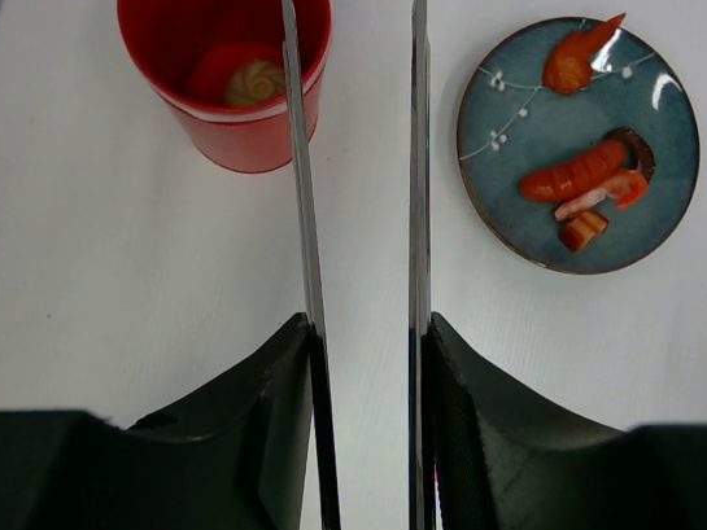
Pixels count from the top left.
### is the point at (x=350, y=200) closer than 0.8m to the camera
Answer yes or no.
yes

### How far does the camera sit from the point at (x=21, y=393) (m)?
0.380m

### Which is further into the scene, the point at (x=681, y=325) or the point at (x=257, y=114)?
the point at (x=681, y=325)

### How far does the camera sit from the point at (x=622, y=182) (m)?
0.402m

### Distance, the point at (x=257, y=114) to the point at (x=681, y=325) (m)?
0.404m

### What's the camera's distance to the point at (x=654, y=257) (m)?
0.436m

